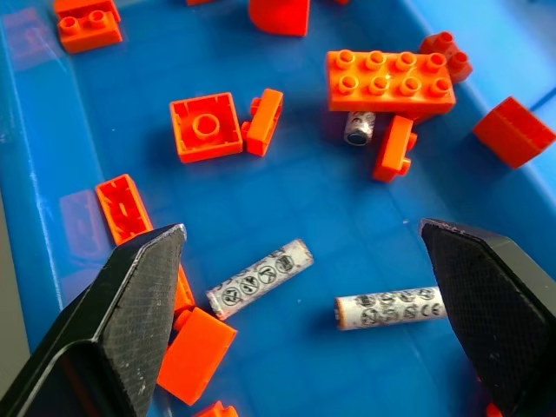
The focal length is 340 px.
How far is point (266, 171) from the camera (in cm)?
17.2
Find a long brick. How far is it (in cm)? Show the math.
Location: (391, 82)
Edges: (329, 79), (451, 83)
Size in pixels = sqrt((451 - 329)^2 + (83 - 79)^2) = 122 px
Real size ≈ 5.9 cm
Distance from the camera = focal length * real size / size in pixels = 340 * 5.9 / 122 = 16.4 cm
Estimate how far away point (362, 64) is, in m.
0.170
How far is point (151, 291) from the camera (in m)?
0.075
